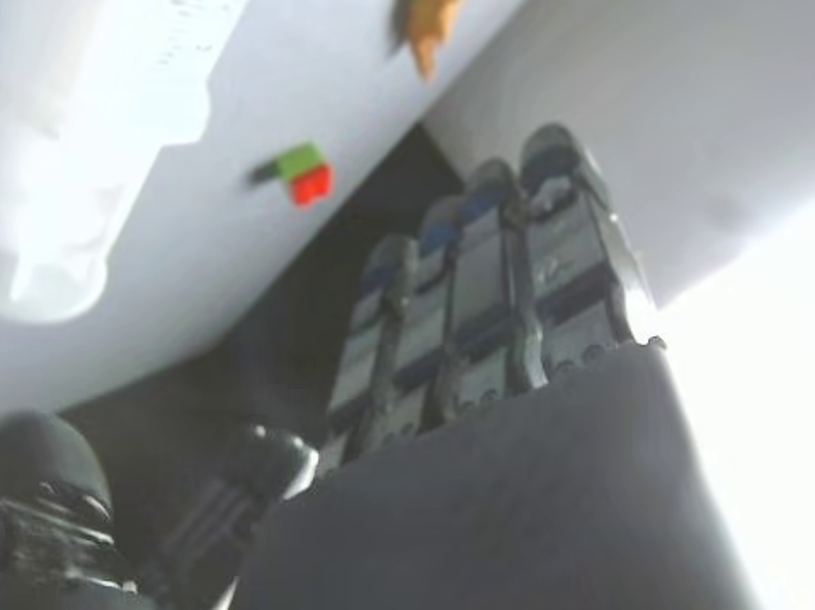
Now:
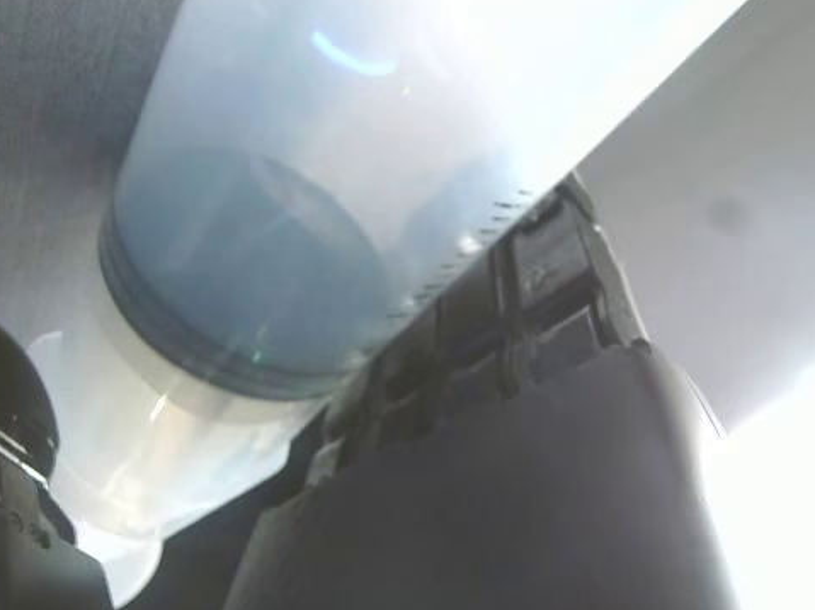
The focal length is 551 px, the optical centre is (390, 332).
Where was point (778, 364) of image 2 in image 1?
[717, 239]
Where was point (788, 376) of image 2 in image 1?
[725, 251]
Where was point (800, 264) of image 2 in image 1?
[744, 134]
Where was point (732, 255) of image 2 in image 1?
[682, 126]
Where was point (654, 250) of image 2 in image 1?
[611, 121]
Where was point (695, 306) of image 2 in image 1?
[645, 180]
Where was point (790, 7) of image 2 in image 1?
out of view
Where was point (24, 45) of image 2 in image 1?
out of view
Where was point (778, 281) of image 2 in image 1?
[722, 152]
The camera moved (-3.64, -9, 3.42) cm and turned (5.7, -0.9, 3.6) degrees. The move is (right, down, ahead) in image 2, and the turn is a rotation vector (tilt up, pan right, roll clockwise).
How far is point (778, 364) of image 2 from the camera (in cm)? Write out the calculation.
In image 1: (717, 239)
Lens distortion: small
With the camera's turn undone = (717, 239) rotated by (-5.7, 0.9, -3.6) degrees = (719, 274)
Shift in y = 274 - 364 = -90 px
Pixels from centre = 274 - 332 = -58 px
Depth = (focal length * move down - pixels from centre * move ahead) / shift = (551 * (-9) - (-58) * 3.42) / (-90) = (-4959 - (-198.36)) / (-90) = -4760.64 / (-90) = 52.9 cm
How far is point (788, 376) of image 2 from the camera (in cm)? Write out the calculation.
In image 1: (725, 251)
Lens distortion: small
With the camera's turn undone = (725, 251) rotated by (-5.7, 0.9, -3.6) degrees = (729, 285)
Shift in y = 285 - 376 = -91 px
Pixels from centre = 285 - 332 = -47 px
Depth = (focal length * move down - pixels from centre * move ahead) / shift = (551 * (-9) - (-47) * 3.42) / (-91) = (-4959 - (-160.74)) / (-91) = -4798.26 / (-91) = 52.7 cm
